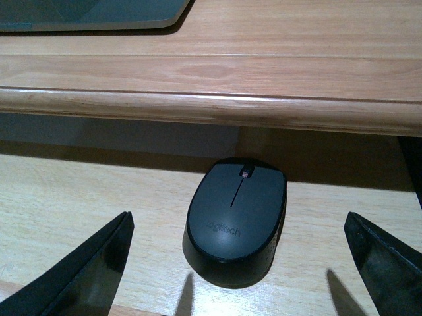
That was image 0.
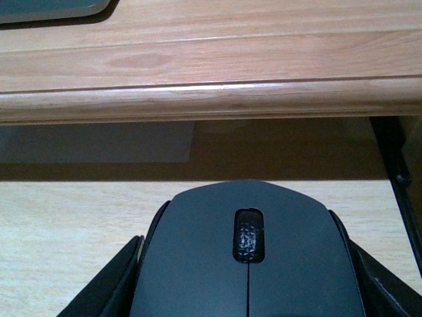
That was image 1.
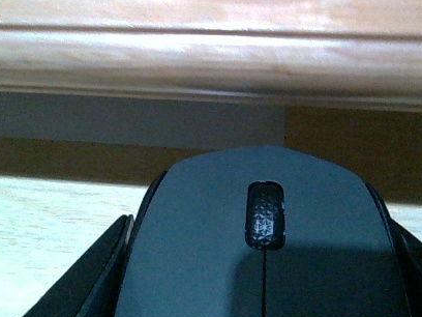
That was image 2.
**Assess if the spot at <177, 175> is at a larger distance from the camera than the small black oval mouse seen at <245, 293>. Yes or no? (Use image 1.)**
yes

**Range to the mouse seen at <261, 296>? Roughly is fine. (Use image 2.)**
From the lens, the mouse seen at <261, 296> is about 0.08 metres away.

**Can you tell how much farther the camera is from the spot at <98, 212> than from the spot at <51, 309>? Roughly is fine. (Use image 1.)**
The offset in depth of the spot at <98, 212> relative to the spot at <51, 309> is 0.04 metres.

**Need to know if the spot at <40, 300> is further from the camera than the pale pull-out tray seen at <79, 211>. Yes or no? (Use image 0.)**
no

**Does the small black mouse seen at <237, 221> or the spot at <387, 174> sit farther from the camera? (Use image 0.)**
Between the small black mouse seen at <237, 221> and the spot at <387, 174>, the more distant from the lens is the spot at <387, 174>.

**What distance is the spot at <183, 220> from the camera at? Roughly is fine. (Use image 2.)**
In camera coordinates, the spot at <183, 220> has a depth of 0.09 metres.

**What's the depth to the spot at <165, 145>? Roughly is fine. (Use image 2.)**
The camera is separated from the spot at <165, 145> by 0.17 metres.

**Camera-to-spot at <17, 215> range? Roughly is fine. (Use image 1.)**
The spot at <17, 215> sits 0.23 metres from the camera.

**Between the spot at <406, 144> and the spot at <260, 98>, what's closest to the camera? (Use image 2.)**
The spot at <406, 144> and the spot at <260, 98> differ in depth, and the closer of them is the spot at <260, 98>.

